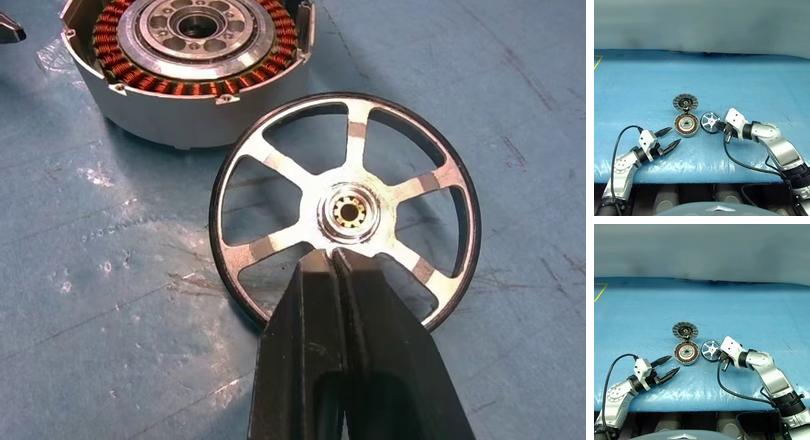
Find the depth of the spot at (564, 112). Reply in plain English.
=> The photo places the spot at (564, 112) at a depth of 18.2 centimetres.
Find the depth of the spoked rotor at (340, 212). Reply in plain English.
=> The photo places the spoked rotor at (340, 212) at a depth of 10.7 centimetres.
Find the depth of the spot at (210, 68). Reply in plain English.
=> The photo places the spot at (210, 68) at a depth of 13.2 centimetres.
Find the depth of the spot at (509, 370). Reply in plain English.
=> The photo places the spot at (509, 370) at a depth of 12.0 centimetres.
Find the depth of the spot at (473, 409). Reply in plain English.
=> The photo places the spot at (473, 409) at a depth of 11.4 centimetres.
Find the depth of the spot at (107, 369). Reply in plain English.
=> The photo places the spot at (107, 369) at a depth of 10.9 centimetres.
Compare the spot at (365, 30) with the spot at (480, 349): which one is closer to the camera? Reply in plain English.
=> Of the spot at (365, 30) and the spot at (480, 349), the camera is closer to the spot at (480, 349).
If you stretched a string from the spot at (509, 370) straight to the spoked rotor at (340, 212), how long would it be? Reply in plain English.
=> The vector from the spot at (509, 370) to the spoked rotor at (340, 212) has a length of 8.0 centimetres.
